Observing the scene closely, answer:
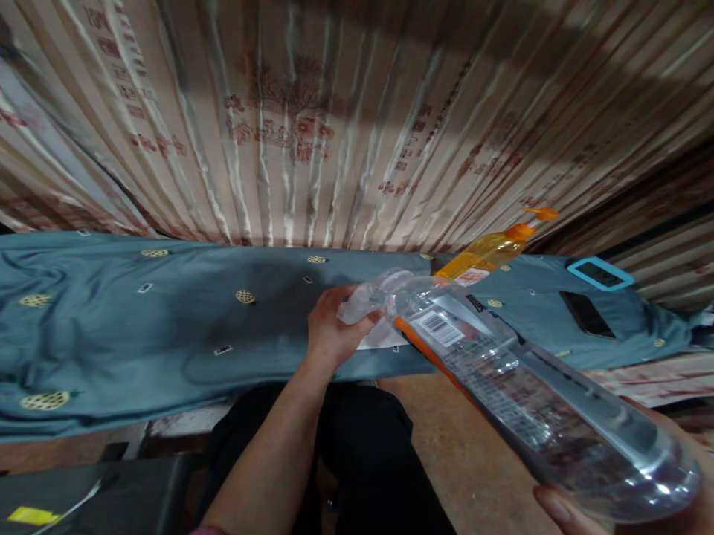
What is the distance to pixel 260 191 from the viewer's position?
2.093 feet

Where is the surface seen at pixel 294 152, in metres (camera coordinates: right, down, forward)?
(-0.148, -0.357, 0.563)

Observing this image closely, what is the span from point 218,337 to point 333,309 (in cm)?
22.2

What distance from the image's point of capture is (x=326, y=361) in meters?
0.258

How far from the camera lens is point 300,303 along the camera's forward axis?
44.8cm

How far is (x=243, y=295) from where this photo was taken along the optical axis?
0.426 metres

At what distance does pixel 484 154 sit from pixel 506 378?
724 millimetres

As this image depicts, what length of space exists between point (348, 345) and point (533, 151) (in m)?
0.870

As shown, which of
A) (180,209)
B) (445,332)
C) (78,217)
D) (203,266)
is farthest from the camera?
(78,217)

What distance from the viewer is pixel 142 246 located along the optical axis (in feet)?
1.438

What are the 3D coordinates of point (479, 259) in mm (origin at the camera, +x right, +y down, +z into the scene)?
(247, -22, 489)

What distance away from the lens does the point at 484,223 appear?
3.179 ft

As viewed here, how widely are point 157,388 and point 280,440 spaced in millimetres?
201

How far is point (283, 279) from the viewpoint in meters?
0.477

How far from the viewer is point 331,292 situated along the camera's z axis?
1.020 feet

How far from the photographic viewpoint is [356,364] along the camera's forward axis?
380mm

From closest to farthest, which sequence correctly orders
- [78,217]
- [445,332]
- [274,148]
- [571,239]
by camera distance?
[445,332] < [274,148] < [78,217] < [571,239]

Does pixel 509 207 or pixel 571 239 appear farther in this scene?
pixel 571 239

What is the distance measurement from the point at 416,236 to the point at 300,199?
16.81 inches

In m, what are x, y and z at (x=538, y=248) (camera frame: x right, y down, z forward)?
(0.918, -0.126, 1.243)

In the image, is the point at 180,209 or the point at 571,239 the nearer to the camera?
the point at 180,209

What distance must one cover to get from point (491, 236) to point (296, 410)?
0.481 meters

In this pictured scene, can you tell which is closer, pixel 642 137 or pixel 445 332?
pixel 445 332
